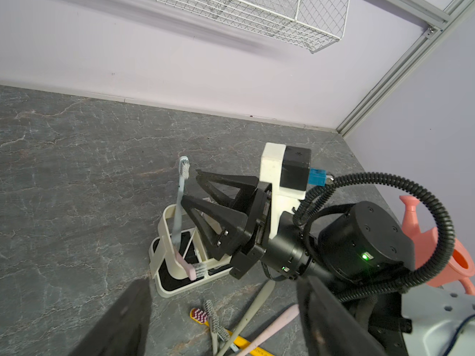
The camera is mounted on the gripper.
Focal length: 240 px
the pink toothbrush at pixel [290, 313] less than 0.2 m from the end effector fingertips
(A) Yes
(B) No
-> B
